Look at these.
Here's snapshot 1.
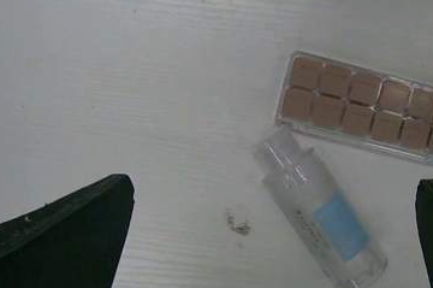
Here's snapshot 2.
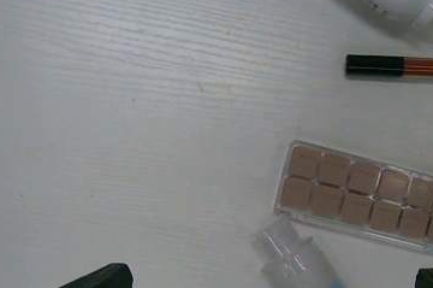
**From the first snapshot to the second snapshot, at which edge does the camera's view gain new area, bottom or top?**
Top.

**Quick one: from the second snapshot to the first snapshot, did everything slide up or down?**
Up.

